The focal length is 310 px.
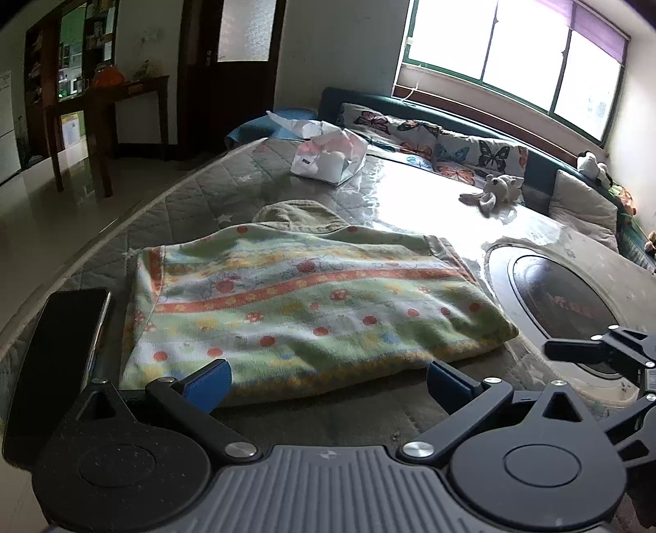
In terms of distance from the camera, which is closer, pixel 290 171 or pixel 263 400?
pixel 263 400

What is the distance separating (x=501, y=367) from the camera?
8.53 inches

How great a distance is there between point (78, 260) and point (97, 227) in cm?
153.0

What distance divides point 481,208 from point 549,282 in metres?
0.193

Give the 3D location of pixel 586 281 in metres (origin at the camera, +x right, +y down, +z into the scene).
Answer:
(0.412, -0.006, 0.360)

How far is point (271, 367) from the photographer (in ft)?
0.552

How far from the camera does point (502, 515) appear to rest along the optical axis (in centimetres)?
3.6

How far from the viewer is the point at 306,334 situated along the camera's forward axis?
7.42 inches

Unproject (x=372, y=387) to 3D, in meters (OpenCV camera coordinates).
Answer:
(0.028, 0.068, 0.192)

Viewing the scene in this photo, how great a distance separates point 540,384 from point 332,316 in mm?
191

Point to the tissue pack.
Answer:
(328, 159)

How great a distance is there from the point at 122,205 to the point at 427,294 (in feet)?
6.299

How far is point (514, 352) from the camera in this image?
23.1 cm

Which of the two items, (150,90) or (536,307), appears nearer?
(536,307)

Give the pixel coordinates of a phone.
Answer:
(61,361)

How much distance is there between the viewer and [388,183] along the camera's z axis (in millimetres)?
473

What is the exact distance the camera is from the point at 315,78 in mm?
1501

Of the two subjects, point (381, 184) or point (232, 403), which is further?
point (381, 184)

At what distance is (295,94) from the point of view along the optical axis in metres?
1.572
